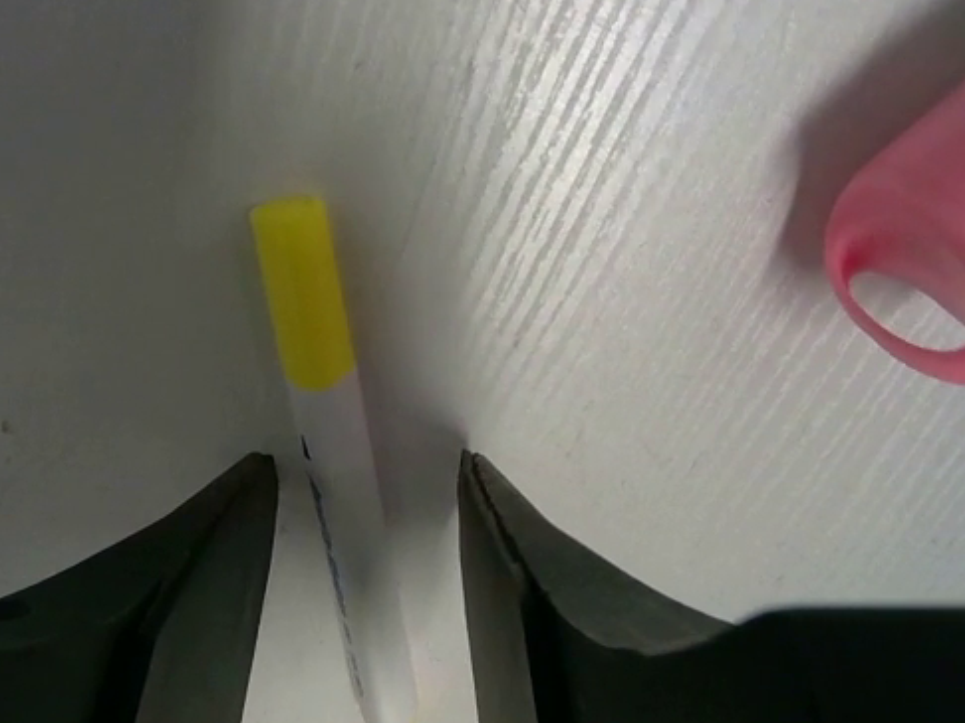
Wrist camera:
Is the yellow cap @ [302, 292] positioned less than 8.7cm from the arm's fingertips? Yes
